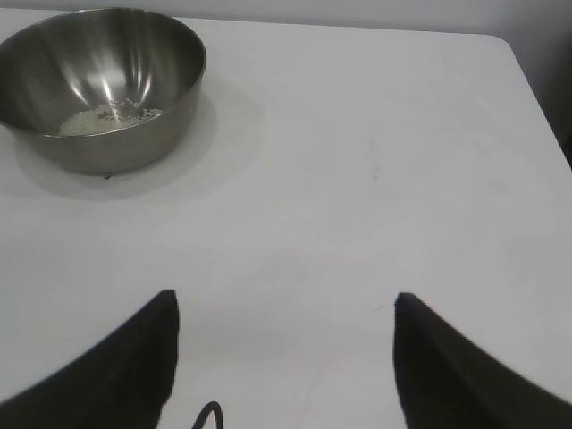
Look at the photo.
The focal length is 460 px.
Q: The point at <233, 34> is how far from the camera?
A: 664 mm
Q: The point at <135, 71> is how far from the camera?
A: 547 mm
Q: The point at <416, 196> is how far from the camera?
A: 454 mm
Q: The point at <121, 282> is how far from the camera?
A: 383 mm
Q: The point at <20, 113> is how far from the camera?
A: 458 mm
